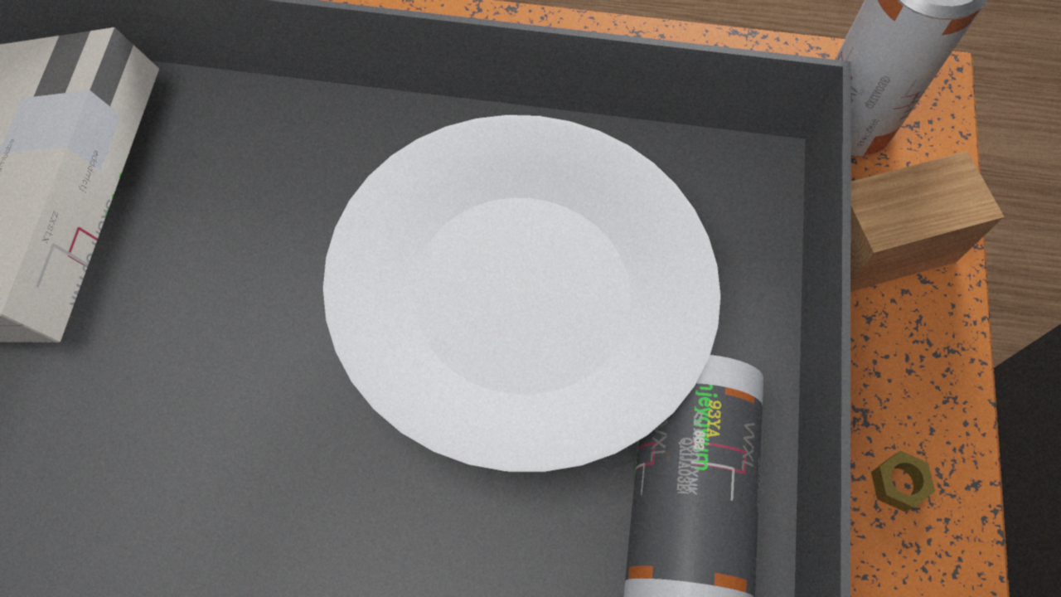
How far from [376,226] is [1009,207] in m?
1.444

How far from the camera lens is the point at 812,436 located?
1.502 ft

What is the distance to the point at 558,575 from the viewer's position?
457 mm

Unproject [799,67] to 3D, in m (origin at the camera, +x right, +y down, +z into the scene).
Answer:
(0.149, -0.128, 0.497)

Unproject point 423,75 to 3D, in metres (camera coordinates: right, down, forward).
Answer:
(-0.065, -0.137, 0.552)

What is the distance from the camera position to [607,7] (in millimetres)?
1739

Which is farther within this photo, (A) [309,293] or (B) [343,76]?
(B) [343,76]

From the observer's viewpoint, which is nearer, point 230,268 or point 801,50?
point 230,268

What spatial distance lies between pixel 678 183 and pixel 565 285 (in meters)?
0.123

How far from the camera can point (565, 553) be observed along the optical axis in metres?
0.461

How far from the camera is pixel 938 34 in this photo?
0.447m

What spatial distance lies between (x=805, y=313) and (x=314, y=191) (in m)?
0.296

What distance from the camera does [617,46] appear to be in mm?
502

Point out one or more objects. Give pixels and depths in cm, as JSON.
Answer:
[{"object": "plate", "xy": [521, 293], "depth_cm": 46.5}]

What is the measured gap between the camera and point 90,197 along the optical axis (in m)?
0.491

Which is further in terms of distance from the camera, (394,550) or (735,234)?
(735,234)

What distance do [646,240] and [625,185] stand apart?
33 millimetres

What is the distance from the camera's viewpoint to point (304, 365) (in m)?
0.499
